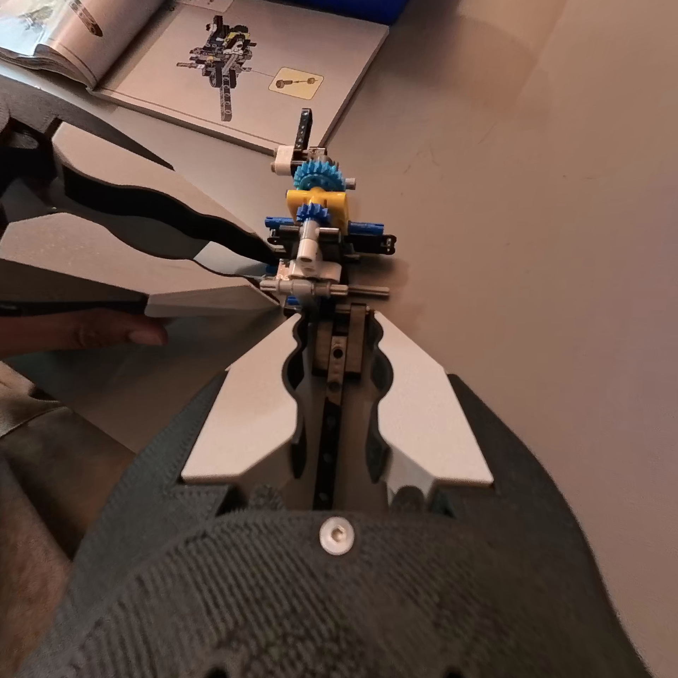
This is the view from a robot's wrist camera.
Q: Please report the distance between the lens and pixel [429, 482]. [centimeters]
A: 6.3 cm
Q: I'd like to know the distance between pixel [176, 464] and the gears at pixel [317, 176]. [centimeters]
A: 10.6 cm
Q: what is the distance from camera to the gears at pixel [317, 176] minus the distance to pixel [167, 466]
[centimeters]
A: 4.6 cm
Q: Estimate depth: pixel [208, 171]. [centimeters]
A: 19.4 cm
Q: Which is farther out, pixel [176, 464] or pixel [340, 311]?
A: pixel [340, 311]
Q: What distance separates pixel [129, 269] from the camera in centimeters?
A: 10.8 cm
